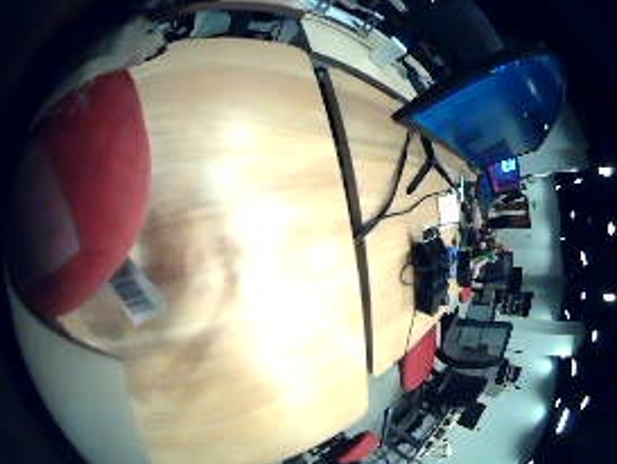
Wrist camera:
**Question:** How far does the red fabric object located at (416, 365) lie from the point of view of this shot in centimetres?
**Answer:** about 83.3 cm

